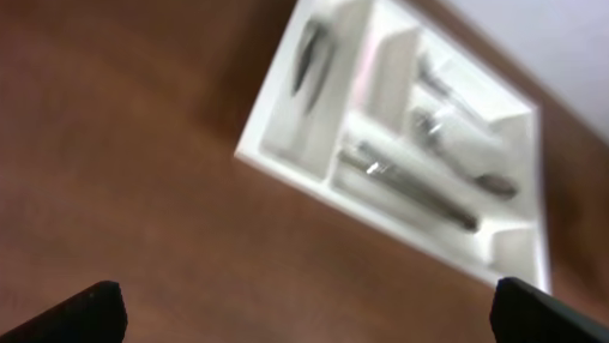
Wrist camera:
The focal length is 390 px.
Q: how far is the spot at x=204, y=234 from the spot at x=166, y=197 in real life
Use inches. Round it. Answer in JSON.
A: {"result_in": 2}
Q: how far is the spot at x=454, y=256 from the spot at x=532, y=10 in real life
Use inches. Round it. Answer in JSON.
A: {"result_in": 21}
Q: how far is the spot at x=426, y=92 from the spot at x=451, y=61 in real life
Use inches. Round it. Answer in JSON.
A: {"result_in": 4}
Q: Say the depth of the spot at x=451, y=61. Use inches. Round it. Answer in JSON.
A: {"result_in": 22}
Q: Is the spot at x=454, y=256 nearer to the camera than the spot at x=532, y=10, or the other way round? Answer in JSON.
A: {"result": "spot at x=454, y=256"}
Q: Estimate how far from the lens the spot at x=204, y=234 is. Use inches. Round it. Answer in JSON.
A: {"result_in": 14}
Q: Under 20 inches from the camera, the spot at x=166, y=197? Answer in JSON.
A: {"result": true}
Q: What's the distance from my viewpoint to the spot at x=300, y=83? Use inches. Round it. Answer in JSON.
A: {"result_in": 18}
